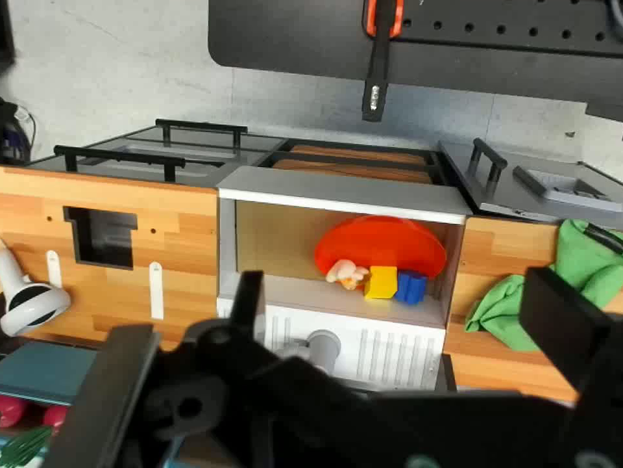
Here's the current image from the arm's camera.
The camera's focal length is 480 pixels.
Guess how far the cloth at (577, 256) is from the lens. Answer in a sentence.

The estimated depth of the cloth at (577, 256) from the camera is 57.6 cm.

The surface at (67, 30) is how far from the camera? Answer in a sentence.

The camera depth at the surface at (67, 30) is 128.0 cm.

Tell me the distance from the viewpoint to the surface at (387, 199). Answer in a sentence.

In camera coordinates, the surface at (387, 199) has a depth of 70.2 cm.

